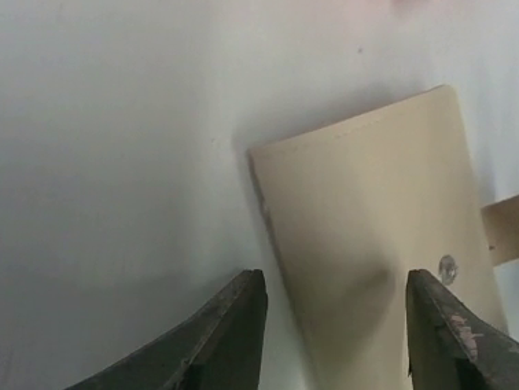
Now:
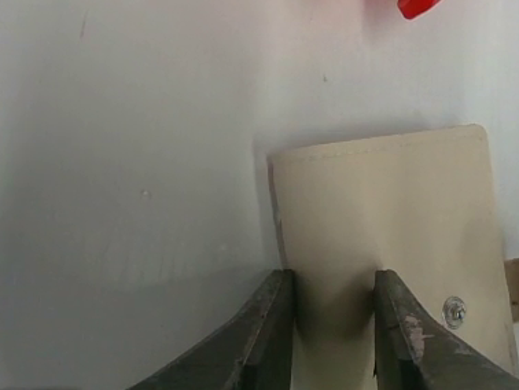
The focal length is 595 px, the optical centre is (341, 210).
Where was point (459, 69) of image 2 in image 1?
[471, 48]
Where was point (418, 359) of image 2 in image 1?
on the gripper
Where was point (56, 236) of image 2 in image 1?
[141, 176]
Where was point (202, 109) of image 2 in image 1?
[261, 69]
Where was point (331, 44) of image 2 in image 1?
[366, 18]
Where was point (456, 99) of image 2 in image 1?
[469, 75]
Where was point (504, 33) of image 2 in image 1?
[508, 18]
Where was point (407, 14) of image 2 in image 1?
out of view
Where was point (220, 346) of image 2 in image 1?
on the gripper
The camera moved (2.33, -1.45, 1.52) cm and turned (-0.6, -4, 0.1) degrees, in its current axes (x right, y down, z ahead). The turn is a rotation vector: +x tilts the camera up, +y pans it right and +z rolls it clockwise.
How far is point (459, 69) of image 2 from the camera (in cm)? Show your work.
In image 1: (471, 48)
Lens distortion: small
Corrected for the turn = (471, 48) rotated by (0.6, 4, -0.1) degrees = (515, 38)
Parallax in x = 515 - 459 = 56 px
Pixels from centre = 515 - 341 = 174 px
Depth = (focal length * move right - pixels from centre * move ahead) / parallax = (595 * 2.33 - 174 * 1.52) / 56 = (1386.35 - 264.48) / 56 = 1121.87 / 56 = 20.0 cm
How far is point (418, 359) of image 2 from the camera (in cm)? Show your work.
In image 1: it moves with the camera, so can't triangulate
Estimated depth ≈ 8.9 cm
